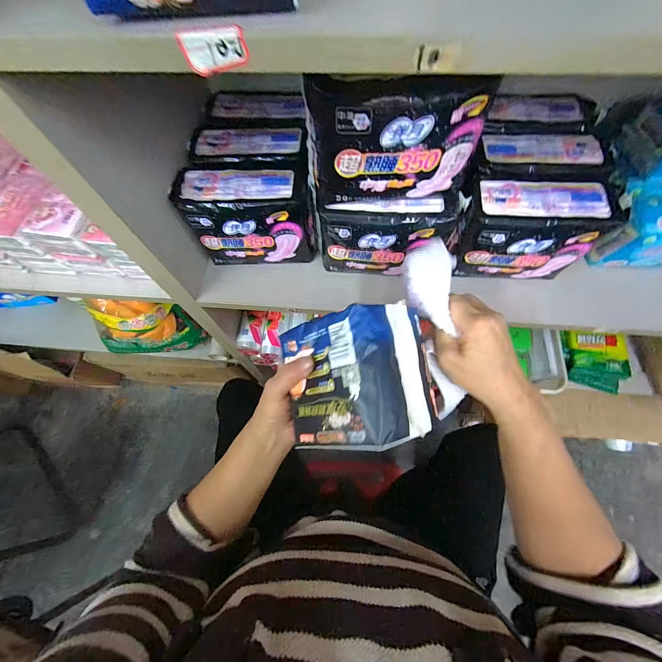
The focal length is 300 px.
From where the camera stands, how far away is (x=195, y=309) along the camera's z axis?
0.490m

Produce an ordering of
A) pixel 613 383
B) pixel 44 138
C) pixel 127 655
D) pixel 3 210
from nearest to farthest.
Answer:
pixel 127 655
pixel 44 138
pixel 3 210
pixel 613 383

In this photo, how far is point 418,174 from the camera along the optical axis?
31.4 centimetres

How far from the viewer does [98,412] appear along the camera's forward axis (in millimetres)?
1055

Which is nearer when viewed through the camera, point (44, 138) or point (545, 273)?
point (44, 138)

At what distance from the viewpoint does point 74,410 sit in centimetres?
108.4

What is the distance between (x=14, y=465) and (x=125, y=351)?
32.19 inches

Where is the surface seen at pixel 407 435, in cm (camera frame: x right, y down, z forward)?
(6.0, 8.1, 23.8)

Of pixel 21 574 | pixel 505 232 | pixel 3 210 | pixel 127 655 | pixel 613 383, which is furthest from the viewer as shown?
pixel 21 574

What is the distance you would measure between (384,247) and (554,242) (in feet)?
0.661

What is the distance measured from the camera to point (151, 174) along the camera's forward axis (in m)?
0.351

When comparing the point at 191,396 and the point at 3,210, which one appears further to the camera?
the point at 191,396

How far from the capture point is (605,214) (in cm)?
33.9

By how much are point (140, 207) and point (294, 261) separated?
0.688ft

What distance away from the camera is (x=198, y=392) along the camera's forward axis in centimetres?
107.8

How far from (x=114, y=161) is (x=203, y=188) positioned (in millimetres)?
95

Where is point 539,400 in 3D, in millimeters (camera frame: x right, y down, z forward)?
(188, 62, 274)

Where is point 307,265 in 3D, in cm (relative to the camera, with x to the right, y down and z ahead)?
(-3.7, -10.3, 47.8)

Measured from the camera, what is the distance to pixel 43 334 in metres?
0.916

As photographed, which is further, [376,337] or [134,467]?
[134,467]

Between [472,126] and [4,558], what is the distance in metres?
1.508

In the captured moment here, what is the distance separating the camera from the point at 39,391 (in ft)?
3.376

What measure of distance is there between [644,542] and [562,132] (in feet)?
4.146
